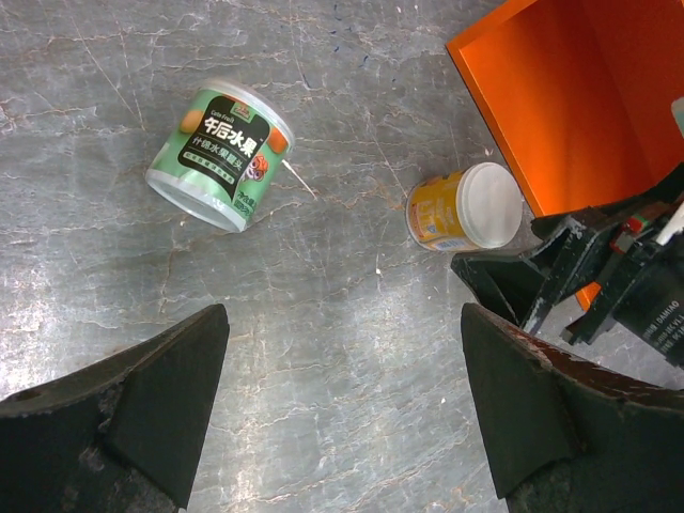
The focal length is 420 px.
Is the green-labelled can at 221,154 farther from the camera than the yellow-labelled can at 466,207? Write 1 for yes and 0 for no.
0
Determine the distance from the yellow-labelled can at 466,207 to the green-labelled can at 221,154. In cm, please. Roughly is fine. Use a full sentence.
Taking depth into account, the yellow-labelled can at 466,207 and the green-labelled can at 221,154 are 18 centimetres apart.
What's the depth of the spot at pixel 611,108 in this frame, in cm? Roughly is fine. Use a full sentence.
The camera is separated from the spot at pixel 611,108 by 52 centimetres.
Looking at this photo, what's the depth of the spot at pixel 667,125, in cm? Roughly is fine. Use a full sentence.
Looking through the camera, the spot at pixel 667,125 is about 51 centimetres away.
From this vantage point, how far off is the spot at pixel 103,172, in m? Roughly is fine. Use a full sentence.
Along the camera's viewing axis, the spot at pixel 103,172 is 0.26 metres out.
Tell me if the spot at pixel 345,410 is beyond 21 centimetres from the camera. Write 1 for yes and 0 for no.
1
